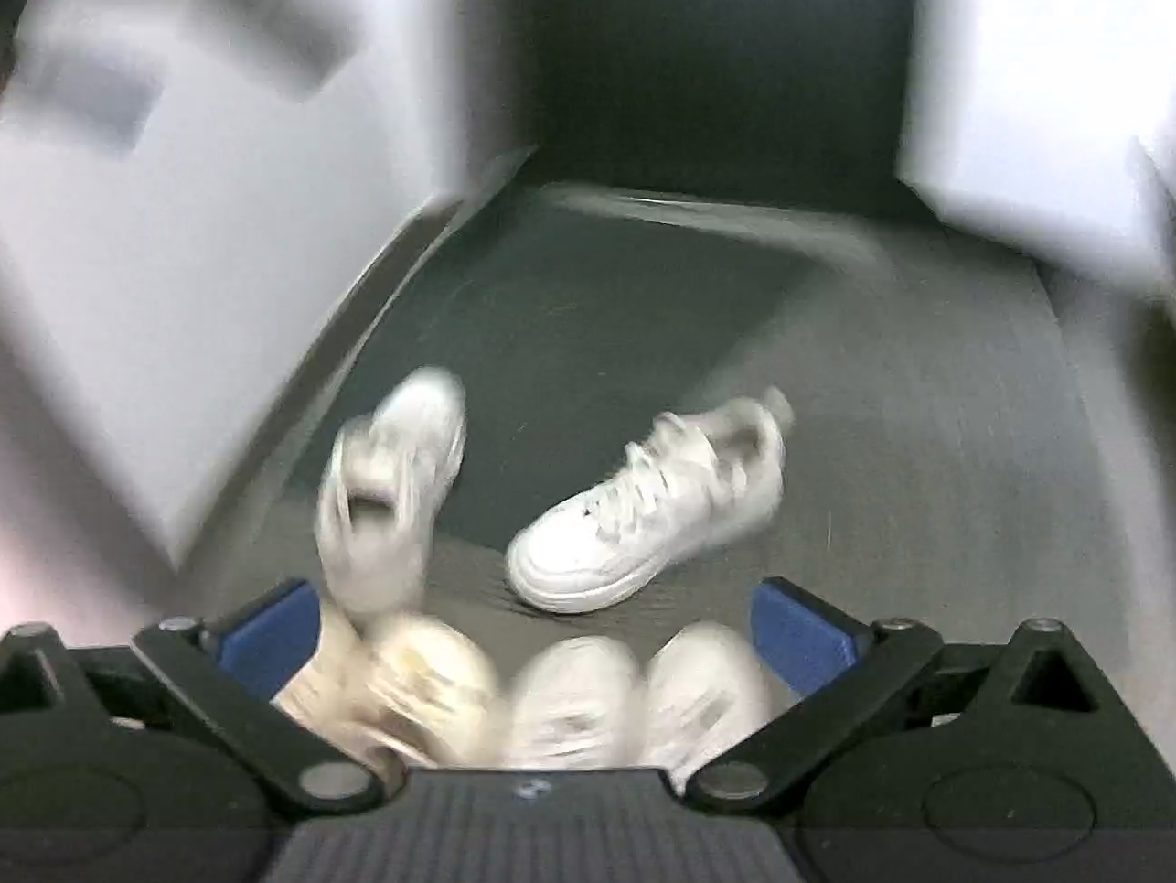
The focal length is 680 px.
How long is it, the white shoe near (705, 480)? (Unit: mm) About 295 millimeters
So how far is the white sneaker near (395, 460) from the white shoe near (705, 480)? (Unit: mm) About 284 millimeters
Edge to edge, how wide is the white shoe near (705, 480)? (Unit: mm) About 115 millimeters
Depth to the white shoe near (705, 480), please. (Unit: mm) About 608 millimeters
